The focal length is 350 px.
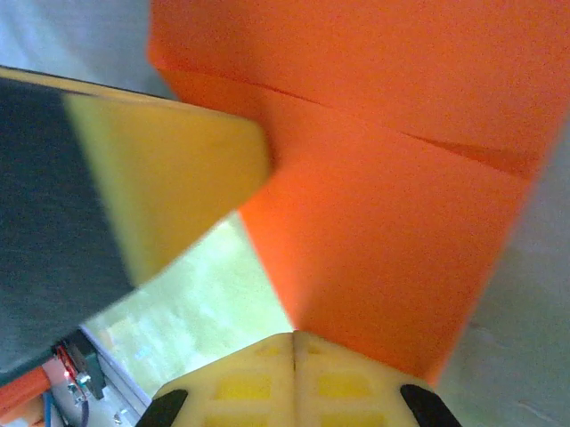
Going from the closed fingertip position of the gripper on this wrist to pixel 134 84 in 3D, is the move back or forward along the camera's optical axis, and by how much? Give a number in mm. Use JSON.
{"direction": "forward", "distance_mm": 22}

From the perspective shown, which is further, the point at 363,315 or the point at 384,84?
the point at 363,315

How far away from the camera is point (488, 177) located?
5.5 cm

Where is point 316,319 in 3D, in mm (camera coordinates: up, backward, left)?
(-29, -95, -8)

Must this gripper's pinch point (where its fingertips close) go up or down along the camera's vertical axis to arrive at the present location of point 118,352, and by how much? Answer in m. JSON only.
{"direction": "down", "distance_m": 0.066}

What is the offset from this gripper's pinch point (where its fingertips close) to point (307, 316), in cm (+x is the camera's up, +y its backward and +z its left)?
(0.8, -0.4, -0.4)

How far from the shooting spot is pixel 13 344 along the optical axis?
0.201ft

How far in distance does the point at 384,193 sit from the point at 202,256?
0.253 ft

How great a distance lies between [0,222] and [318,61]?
2.44 inches

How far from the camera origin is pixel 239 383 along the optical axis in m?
0.071

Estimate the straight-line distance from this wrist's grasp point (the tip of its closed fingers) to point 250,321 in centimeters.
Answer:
2.9

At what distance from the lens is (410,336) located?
76 mm

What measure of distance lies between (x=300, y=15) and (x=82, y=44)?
0.340 ft

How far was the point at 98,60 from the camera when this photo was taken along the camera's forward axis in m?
0.125

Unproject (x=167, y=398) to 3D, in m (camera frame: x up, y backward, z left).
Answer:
(-0.033, -0.061, 0.021)

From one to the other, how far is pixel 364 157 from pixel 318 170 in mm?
12

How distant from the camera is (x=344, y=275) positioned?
8.3 centimetres

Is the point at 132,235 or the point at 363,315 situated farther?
the point at 363,315

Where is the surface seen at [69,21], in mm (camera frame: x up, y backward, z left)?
(73, -130, 82)

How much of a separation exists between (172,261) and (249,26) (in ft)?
0.175

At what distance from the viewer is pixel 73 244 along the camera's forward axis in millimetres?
59

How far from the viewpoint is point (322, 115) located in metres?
0.072

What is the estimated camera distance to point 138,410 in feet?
0.917

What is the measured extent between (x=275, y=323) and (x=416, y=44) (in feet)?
0.280
